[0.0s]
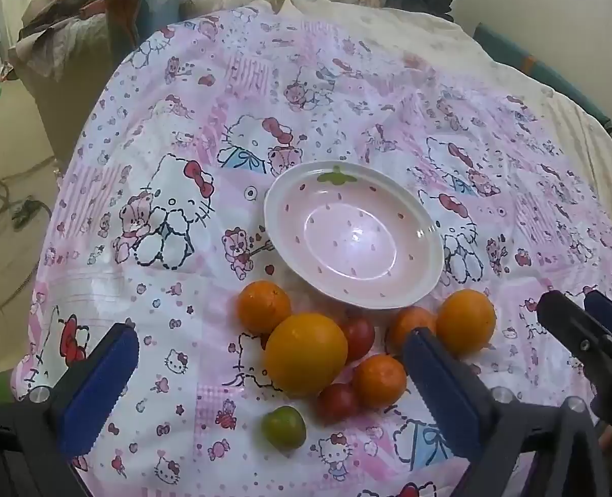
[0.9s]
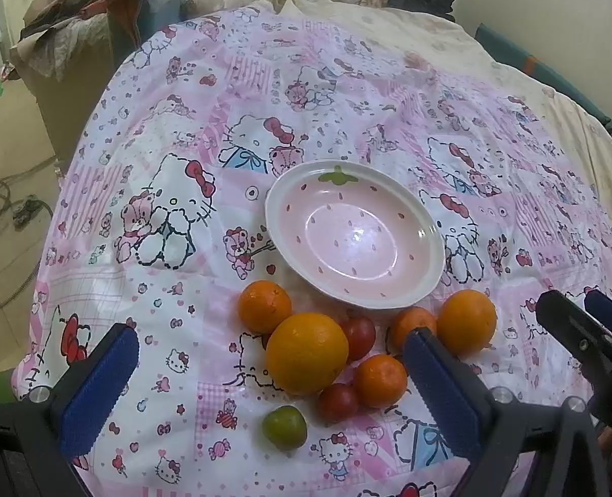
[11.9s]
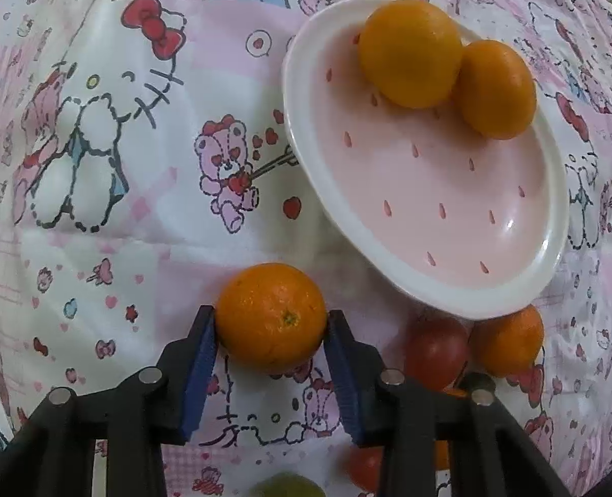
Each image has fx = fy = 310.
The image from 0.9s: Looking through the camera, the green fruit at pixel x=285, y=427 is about 18.4 centimeters away.
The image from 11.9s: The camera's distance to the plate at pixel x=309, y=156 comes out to 12.0 centimeters.
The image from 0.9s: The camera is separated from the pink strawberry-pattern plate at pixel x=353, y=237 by 34.0 centimeters.
